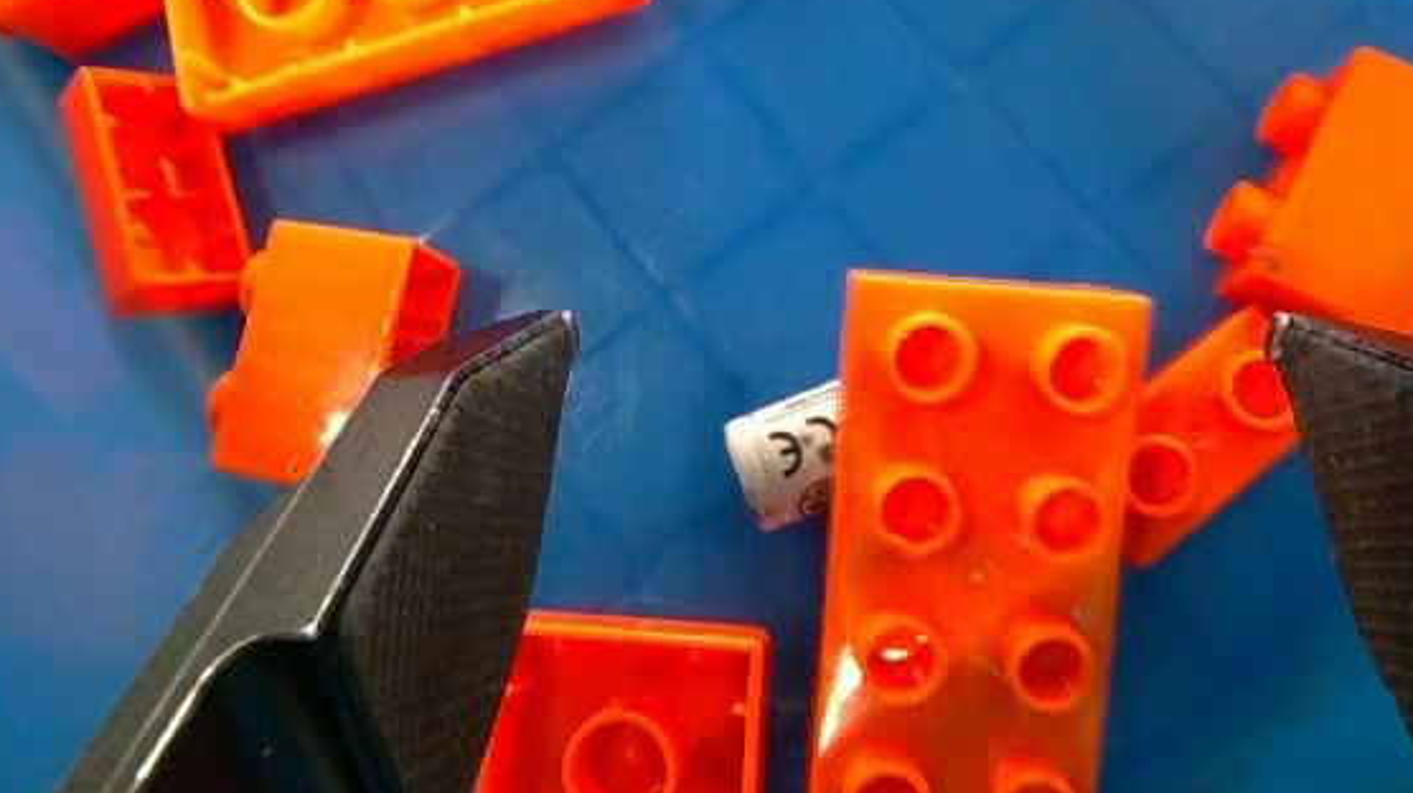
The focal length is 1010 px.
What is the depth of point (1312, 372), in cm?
9.4
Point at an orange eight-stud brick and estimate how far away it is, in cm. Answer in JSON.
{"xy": [979, 552], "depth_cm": 10.0}
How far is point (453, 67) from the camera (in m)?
0.140
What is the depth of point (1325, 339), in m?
0.093
